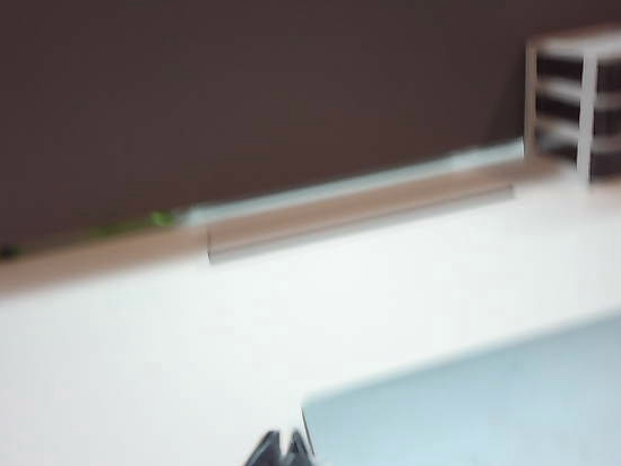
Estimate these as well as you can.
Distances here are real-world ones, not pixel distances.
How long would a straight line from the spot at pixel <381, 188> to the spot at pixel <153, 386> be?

41.9cm

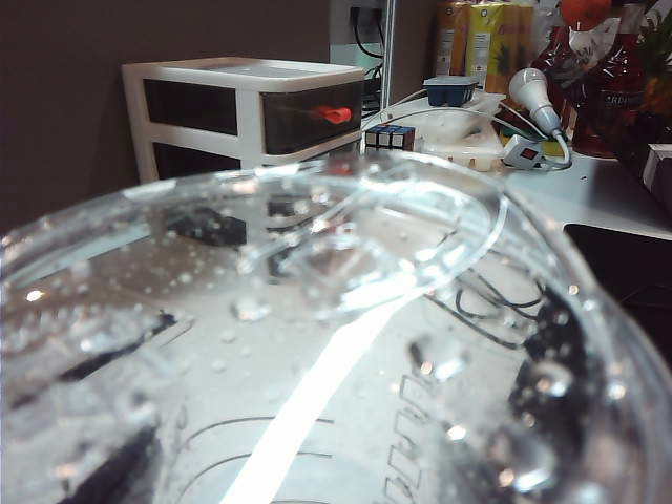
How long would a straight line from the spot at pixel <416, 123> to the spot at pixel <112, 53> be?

42.3cm

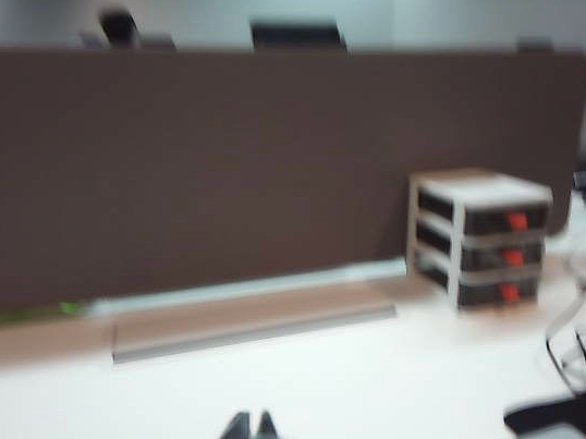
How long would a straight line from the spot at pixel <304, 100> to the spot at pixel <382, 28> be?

375.5cm

